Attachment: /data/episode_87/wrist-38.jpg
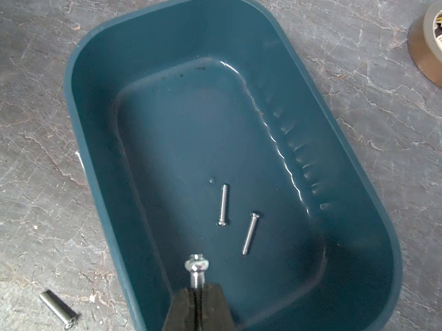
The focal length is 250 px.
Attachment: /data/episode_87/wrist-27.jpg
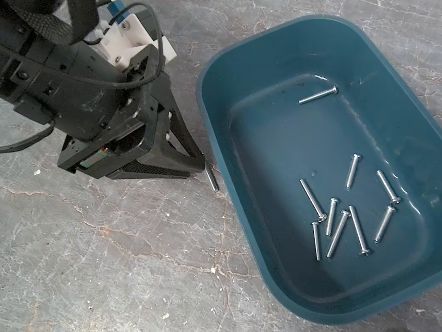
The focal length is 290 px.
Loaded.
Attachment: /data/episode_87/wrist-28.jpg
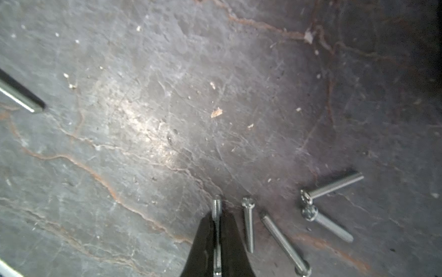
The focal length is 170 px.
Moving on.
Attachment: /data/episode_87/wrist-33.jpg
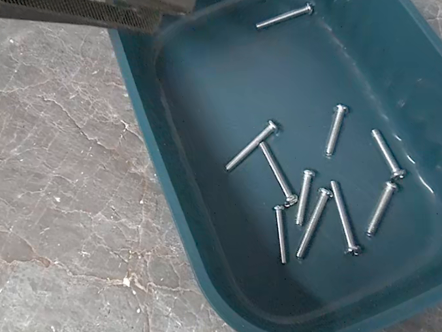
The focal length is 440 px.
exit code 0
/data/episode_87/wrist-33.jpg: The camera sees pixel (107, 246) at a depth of 11.0 inches.
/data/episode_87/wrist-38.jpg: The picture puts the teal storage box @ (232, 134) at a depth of 9.5 inches.
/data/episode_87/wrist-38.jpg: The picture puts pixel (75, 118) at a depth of 6.2 inches.
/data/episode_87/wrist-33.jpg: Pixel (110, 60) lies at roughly 13.1 inches from the camera.
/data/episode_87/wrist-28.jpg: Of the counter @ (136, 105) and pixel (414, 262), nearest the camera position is the counter @ (136, 105).
